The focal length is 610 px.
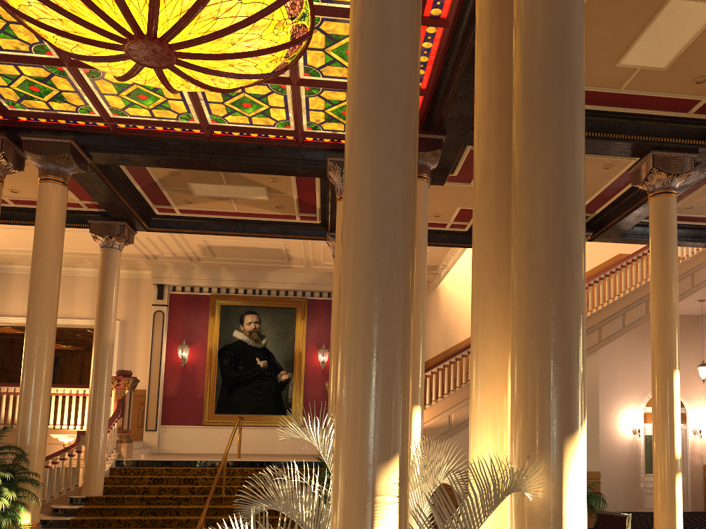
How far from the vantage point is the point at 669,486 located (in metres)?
7.11

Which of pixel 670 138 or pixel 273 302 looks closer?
pixel 670 138

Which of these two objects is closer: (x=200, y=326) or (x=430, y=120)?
(x=430, y=120)

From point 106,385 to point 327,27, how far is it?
24.7ft

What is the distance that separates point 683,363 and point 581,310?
1675 cm

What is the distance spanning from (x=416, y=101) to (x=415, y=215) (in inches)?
21.3

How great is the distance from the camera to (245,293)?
54.7 feet

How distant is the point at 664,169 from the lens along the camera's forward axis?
8.11 m

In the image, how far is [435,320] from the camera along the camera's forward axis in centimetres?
1691

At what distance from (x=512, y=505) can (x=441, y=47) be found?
17.8 feet

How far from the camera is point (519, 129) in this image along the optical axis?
3.06 metres

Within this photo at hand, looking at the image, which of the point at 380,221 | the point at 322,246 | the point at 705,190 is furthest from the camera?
the point at 322,246

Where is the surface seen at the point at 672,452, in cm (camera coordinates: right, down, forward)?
(411, 236, 722)

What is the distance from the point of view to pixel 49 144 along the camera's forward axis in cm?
867

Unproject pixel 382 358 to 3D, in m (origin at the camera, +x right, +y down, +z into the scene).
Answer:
(0.13, 0.40, 2.61)

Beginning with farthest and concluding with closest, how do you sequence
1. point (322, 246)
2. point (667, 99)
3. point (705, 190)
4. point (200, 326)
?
point (200, 326) → point (322, 246) → point (705, 190) → point (667, 99)

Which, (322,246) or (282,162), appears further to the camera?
(322,246)

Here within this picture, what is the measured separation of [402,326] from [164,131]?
724cm

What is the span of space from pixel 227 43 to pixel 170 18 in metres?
0.56

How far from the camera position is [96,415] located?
10908 mm

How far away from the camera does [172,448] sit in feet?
50.6

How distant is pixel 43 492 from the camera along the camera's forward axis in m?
10.6

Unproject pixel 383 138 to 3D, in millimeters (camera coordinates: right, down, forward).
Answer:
(131, -557, 2882)
